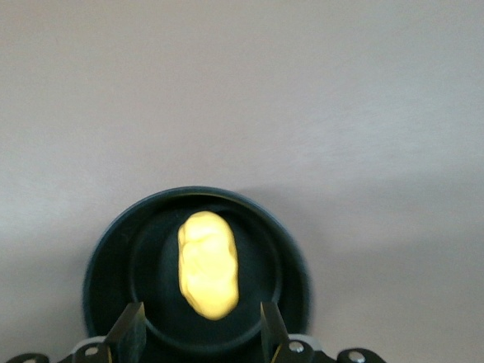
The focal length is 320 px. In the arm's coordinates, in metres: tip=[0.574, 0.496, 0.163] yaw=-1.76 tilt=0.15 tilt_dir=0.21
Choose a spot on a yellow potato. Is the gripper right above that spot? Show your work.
Yellow potato: at (207, 242)
Where the gripper would land: (215, 272)
Offset right in the picture ~ -0.007 m
Offset up in the picture ~ 0.025 m
Picture right, in the arm's axes = (cos(yaw), sin(yaw)) = (cos(-1.76), sin(-1.76)) = (-0.188, -0.982)
Picture up, in the arm's axes = (-sin(yaw), cos(yaw)) = (0.982, -0.188)
Move = offset right * picture right + offset up * picture up = -0.007 * (-0.188, -0.982) + 0.025 * (0.982, -0.188) = (0.026, 0.002) m
New position = tip + move = (0.574, 0.496) + (0.026, 0.002) = (0.600, 0.498) m
Distance to move = sqrt(0.026**2 + 0.002**2) = 0.026 m
Lined up (within 0.02 m)? 0.026 >= 0.02, so no
